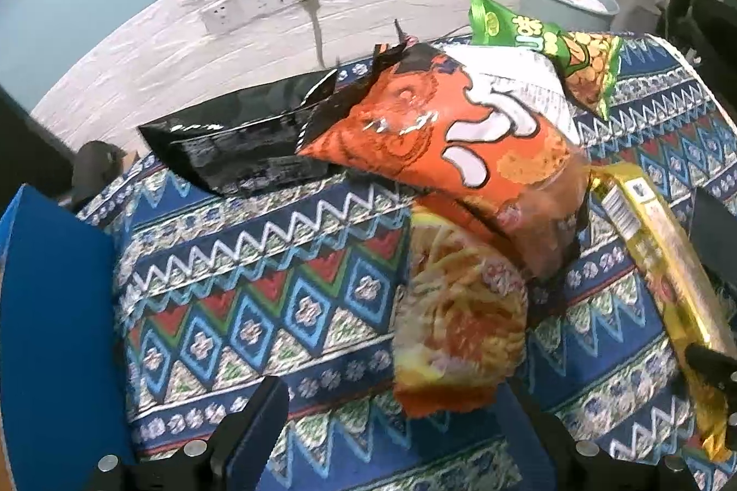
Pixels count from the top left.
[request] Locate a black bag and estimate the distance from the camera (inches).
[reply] (x=240, y=143), 5.8 in
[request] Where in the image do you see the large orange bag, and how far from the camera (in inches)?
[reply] (x=447, y=137), 5.2 in
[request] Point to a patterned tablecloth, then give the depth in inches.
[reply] (x=262, y=300), 7.4 in
